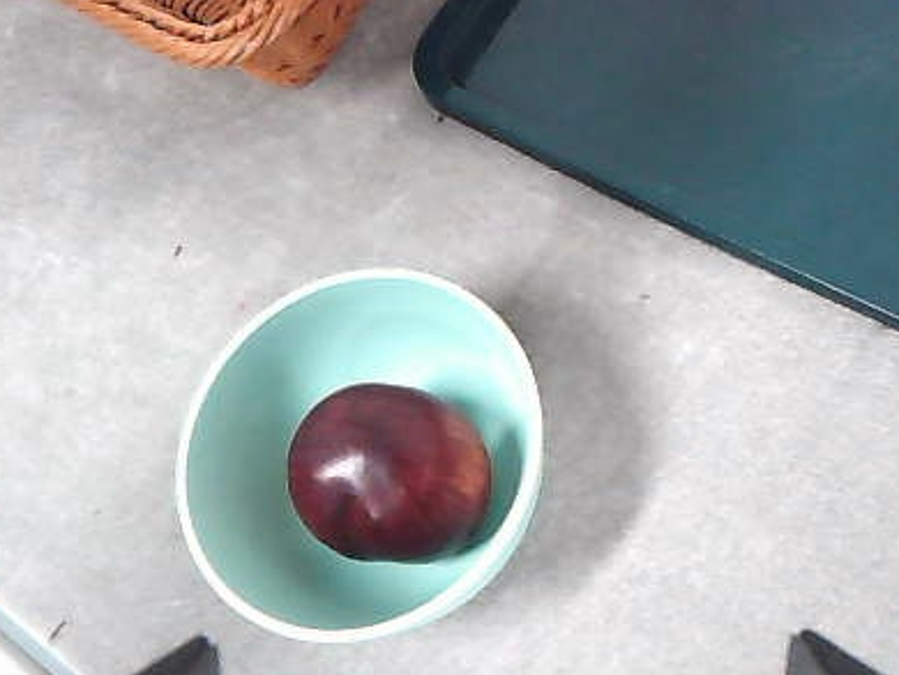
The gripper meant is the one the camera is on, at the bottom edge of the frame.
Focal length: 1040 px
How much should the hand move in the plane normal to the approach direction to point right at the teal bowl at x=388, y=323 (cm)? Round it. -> Move the gripper 4cm left and 3cm down.
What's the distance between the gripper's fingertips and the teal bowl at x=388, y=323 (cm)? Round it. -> That's about 25cm.
